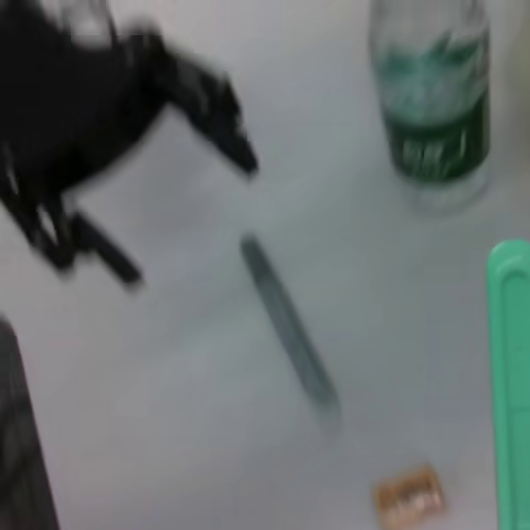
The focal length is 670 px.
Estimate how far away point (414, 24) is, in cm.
29.9
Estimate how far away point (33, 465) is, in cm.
37.7
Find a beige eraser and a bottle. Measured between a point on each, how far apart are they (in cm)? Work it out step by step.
Beige eraser: at (405, 499), depth ≈ 32.7 cm
Bottle: at (427, 43), depth ≈ 30.5 cm
Difference across the image ≈ 21.5 cm
Depth difference = 32.7 − 30.5 = 2.2 cm
Distance = √(difference across the image² + depth difference²) = √(21.5² + 2.2²) = 21.6 cm
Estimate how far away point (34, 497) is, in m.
0.368
